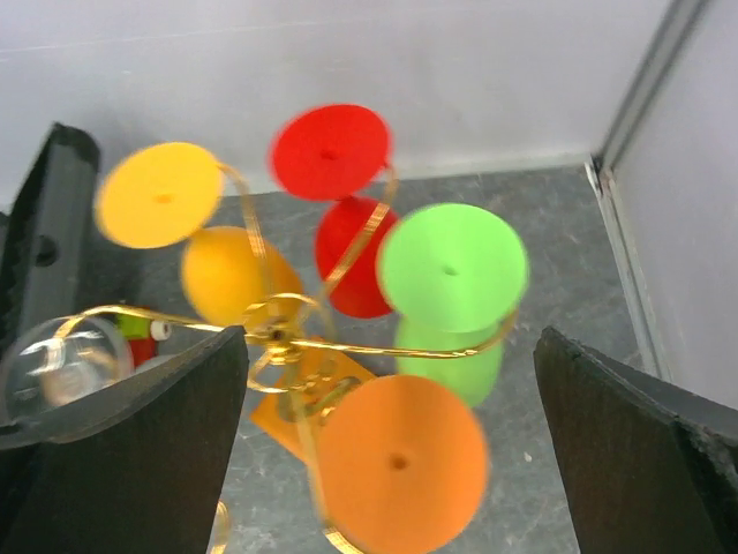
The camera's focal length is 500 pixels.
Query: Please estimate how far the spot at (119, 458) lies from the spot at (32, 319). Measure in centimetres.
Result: 45.3 centimetres
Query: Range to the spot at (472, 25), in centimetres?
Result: 51.2 centimetres
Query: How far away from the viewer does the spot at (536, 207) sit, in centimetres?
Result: 65.4 centimetres
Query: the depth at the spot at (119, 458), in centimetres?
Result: 8.2 centimetres
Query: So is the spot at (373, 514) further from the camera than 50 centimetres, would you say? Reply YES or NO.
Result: NO
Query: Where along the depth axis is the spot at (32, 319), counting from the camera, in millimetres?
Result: 455 millimetres
